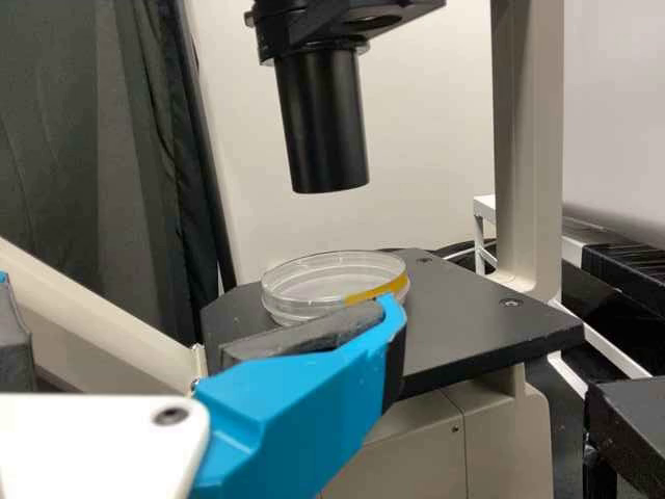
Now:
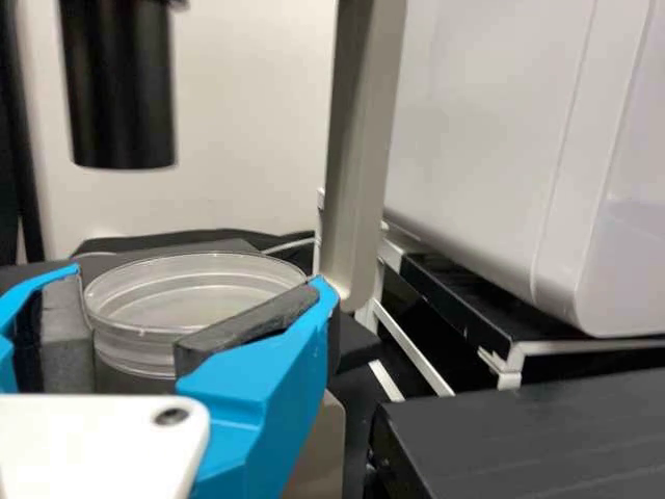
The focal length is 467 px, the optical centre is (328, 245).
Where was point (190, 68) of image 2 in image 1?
hidden
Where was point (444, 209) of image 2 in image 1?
[629, 192]
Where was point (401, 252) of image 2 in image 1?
[581, 245]
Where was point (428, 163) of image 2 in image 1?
[603, 148]
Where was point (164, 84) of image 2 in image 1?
[356, 117]
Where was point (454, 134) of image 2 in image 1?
[630, 112]
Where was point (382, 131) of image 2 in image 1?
[553, 121]
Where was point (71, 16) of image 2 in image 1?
[285, 77]
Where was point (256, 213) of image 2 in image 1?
[412, 230]
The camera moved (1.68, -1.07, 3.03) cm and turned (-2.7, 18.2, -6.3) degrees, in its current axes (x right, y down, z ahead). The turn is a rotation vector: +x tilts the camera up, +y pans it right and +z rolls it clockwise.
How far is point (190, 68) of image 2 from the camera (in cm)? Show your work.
Same point in image 1: hidden, so can't triangulate
Depth by eye ≈ 88.5 cm
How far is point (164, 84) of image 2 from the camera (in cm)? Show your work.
Same point in image 1: (356, 117)
Lens distortion: small
Corrected for the turn = (356, 117) rotated by (2.7, -18.2, 6.3) degrees = (221, 85)
Shift in x = 221 - 164 = 57 px
Pixels from centre = 221 - 328 = -107 px
Depth = (focal length * move right - pixels from centre * move ahead) / shift = (467 * 1.68 - (-107) * 3.03) / 57 = (784.56 - (-324.21)) / 57 = 1108.77 / 57 = 19.5 cm
